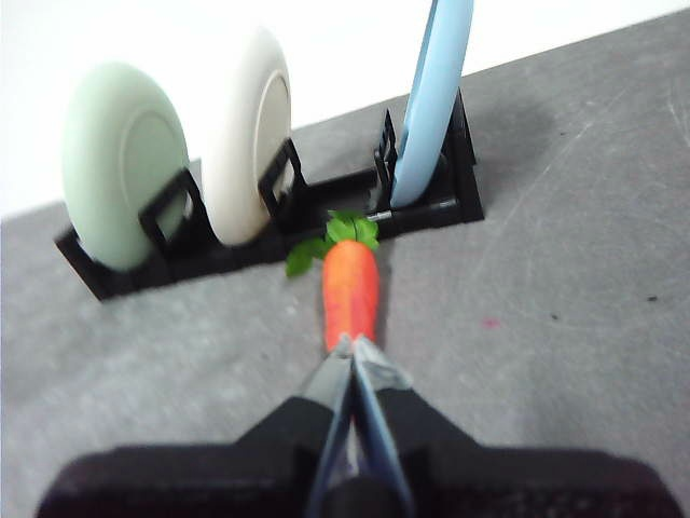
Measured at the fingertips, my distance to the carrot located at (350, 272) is 20.1 centimeters.
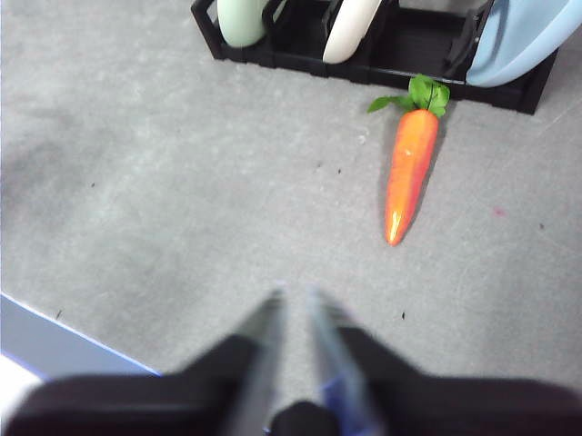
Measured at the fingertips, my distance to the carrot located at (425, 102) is 34.8 centimeters.
